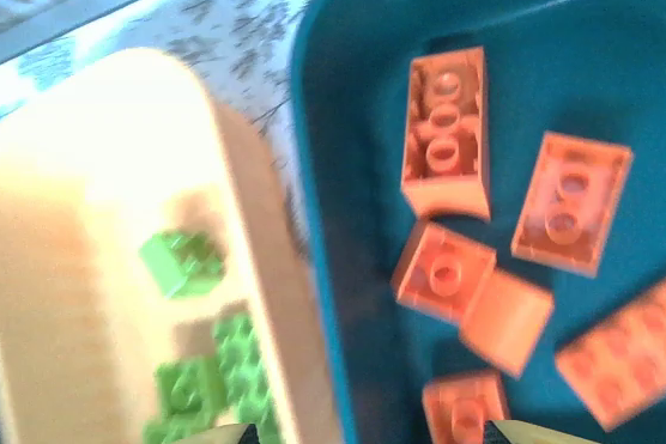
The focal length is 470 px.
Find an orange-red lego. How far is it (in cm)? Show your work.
Pixel: (447, 168)
Endpoints: (442, 54), (446, 211)
Size in pixels = √((446 - 442)² + (211 - 54)²) = 157 px
Actual size ≈ 6.7 cm
Depth = focal length · actual size / size in pixels = 470 · 6.7 / 157 = 20.1 cm
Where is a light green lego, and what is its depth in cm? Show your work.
Pixel: (183, 261)
Endpoints: (166, 232), (202, 294)
Size in pixels = √((202 - 166)² + (294 - 232)²) = 72 px
Actual size ≈ 3.8 cm
Depth = focal length · actual size / size in pixels = 470 · 3.8 / 72 = 24.8 cm
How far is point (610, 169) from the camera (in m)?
0.174
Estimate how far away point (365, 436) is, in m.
0.169
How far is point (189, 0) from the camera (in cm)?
27.2
